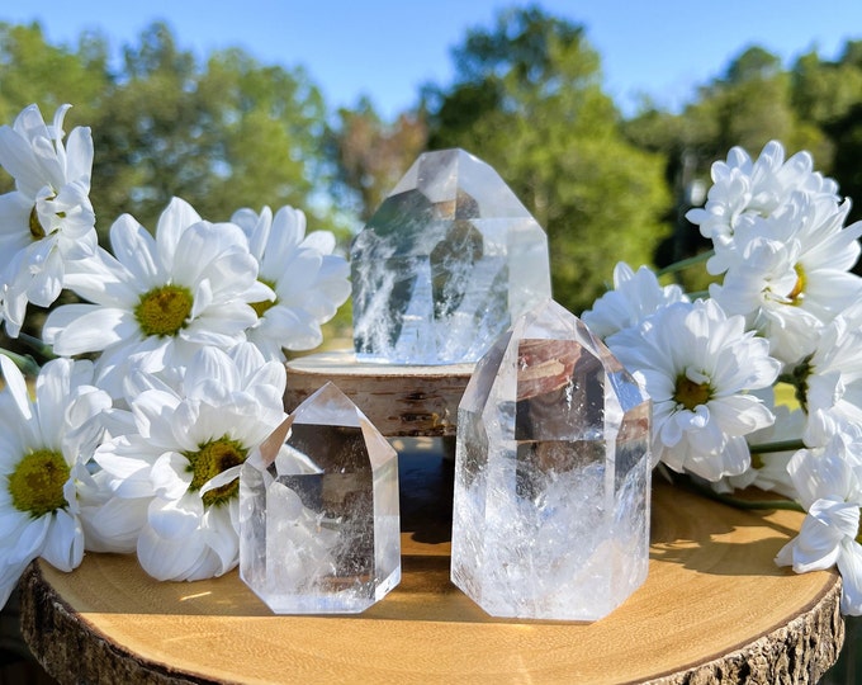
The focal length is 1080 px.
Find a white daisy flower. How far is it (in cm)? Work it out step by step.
Pixel: (188, 462)
Edge pixels: (142, 566), (244, 343)
Apparent size = sqrt((244 - 142)^2 + (566 - 343)^2) = 245 px
True size: about 6.2 cm
Distance = focal length * true size / apparent size = 1080 * 6.2 / 245 = 27.3 cm
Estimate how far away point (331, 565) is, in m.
0.257
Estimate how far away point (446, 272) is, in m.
0.327
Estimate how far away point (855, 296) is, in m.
0.318
